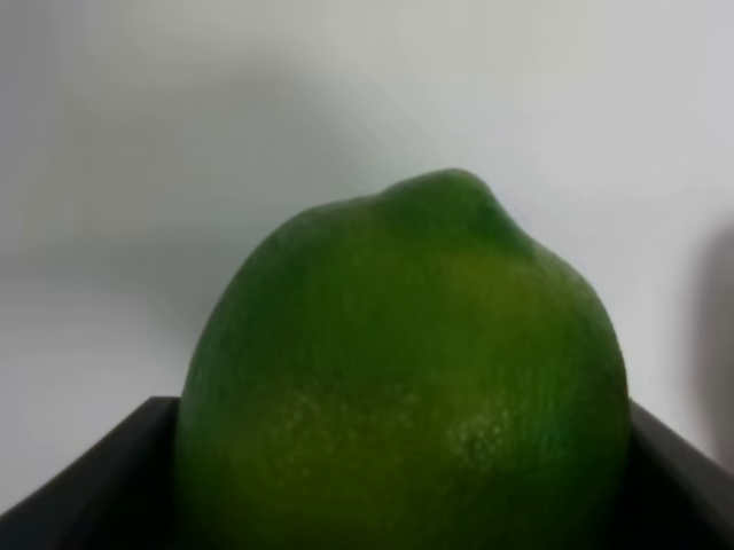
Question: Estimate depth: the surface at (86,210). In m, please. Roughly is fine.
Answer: 0.20 m

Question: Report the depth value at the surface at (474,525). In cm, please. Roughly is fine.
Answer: 8 cm

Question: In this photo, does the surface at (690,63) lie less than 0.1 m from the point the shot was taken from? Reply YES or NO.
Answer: NO

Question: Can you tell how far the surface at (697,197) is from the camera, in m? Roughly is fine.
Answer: 0.18 m

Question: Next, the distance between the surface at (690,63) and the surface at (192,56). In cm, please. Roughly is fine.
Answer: 13 cm

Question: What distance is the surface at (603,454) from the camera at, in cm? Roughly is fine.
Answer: 9 cm

